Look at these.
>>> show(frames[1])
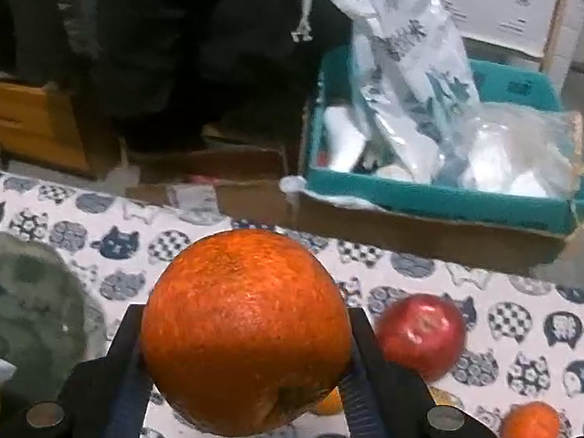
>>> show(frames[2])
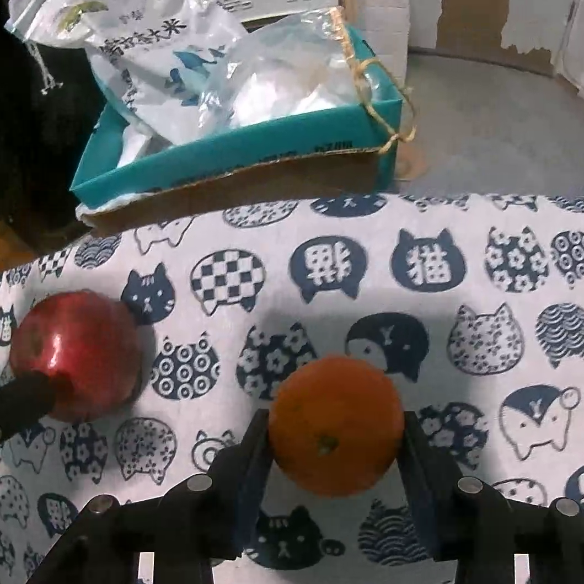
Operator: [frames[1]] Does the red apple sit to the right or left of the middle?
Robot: right
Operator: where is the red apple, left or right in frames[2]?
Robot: left
